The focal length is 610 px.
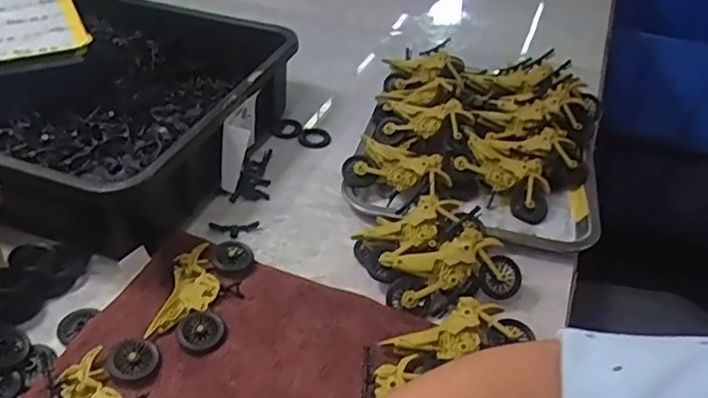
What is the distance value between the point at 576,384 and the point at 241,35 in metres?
0.632

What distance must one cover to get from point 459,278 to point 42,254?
1.202 ft

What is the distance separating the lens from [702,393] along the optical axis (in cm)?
26.3

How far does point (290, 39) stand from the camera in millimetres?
747

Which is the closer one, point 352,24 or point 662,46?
point 352,24

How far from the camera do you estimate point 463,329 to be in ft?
1.607

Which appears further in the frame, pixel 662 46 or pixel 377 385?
pixel 662 46

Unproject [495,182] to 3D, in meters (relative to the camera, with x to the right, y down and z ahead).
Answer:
(0.151, -0.018, 0.646)

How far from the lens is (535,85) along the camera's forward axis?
2.553 ft

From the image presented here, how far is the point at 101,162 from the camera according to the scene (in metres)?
0.677

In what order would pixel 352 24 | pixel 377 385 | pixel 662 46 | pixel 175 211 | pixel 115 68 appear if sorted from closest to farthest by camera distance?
1. pixel 377 385
2. pixel 175 211
3. pixel 115 68
4. pixel 352 24
5. pixel 662 46

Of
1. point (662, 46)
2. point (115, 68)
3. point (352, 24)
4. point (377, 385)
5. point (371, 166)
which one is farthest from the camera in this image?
point (662, 46)

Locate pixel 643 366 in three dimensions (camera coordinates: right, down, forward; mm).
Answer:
(145, 84, 303)

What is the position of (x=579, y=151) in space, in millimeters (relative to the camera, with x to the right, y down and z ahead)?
(262, -55, 705)

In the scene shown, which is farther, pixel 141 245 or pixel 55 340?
pixel 141 245

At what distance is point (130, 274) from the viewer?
1.804 feet

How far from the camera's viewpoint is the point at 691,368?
0.915 ft

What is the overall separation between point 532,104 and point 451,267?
0.294 metres

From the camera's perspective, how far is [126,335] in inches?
19.12

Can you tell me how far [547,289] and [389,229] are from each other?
0.158m

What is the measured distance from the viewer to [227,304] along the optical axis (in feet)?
1.715

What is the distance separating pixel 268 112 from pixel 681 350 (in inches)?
21.23

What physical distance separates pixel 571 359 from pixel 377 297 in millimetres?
234
